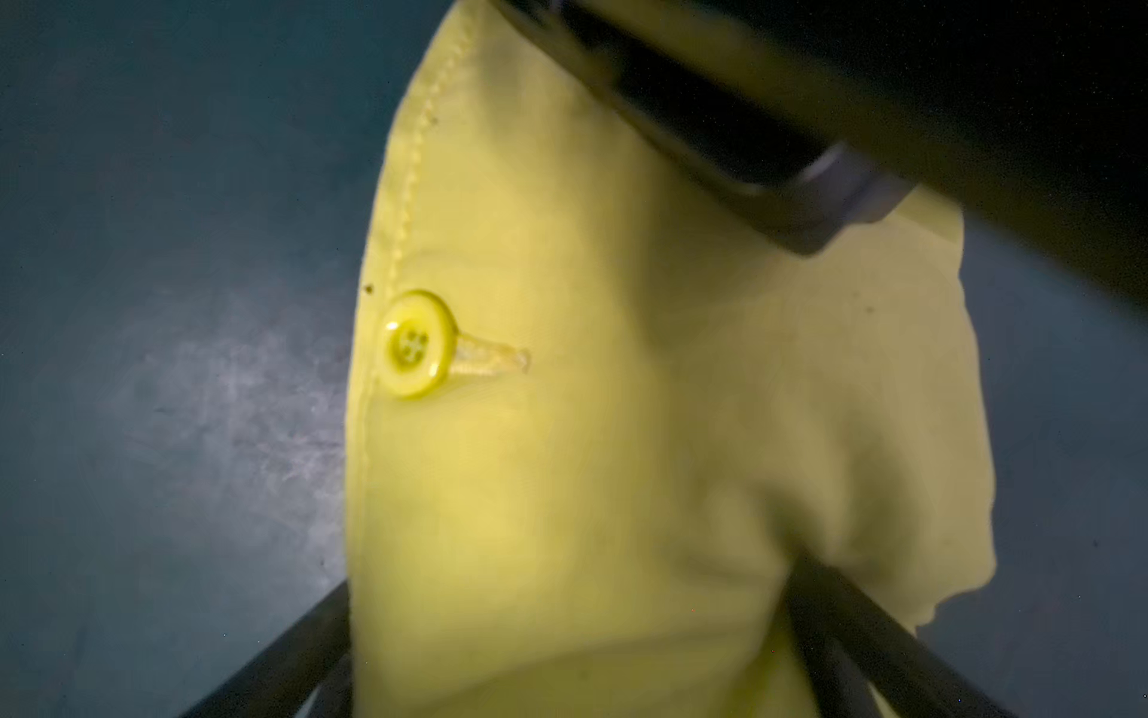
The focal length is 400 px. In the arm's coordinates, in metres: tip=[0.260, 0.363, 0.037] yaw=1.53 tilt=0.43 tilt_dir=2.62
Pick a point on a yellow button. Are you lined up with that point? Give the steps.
Yellow button: pixel (420, 330)
Where the gripper would land: (563, 524)
Gap right in the picture ≈ -0.035 m
Gap up in the picture ≈ 0.056 m
Picture right, in the arm's axes = (cos(yaw), sin(yaw)) = (cos(1.53), sin(1.53)) = (0.041, 0.999)
Picture up, in the arm's axes = (-sin(yaw), cos(yaw)) = (-0.999, 0.041)
Move = gap right · picture right + gap up · picture up = -0.035 · (0.041, 0.999) + 0.056 · (-0.999, 0.041) = (-0.057, -0.033) m
New position = tip + move = (0.260, 0.363) + (-0.057, -0.033) = (0.203, 0.330) m
Distance to move = √((-0.057)² + (-0.033)²) = 0.066 m
Lined up (within 0.02 m)? 0.066 ≥ 0.02, so no
